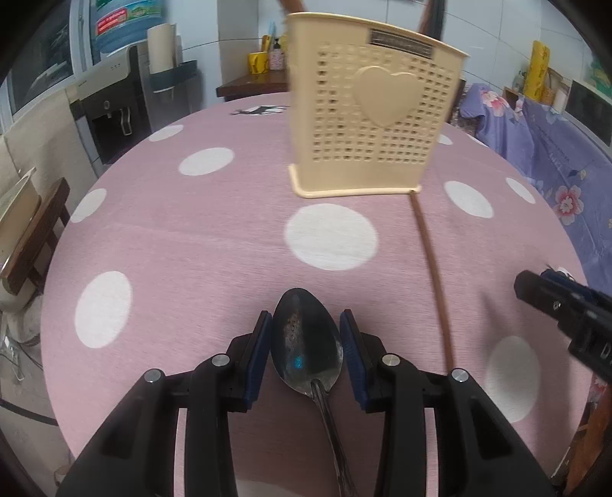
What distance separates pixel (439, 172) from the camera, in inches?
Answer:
10.0 in
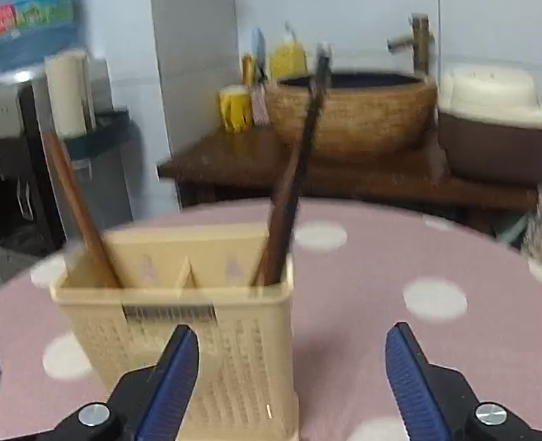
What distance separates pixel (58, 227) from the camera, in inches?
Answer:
34.3 in
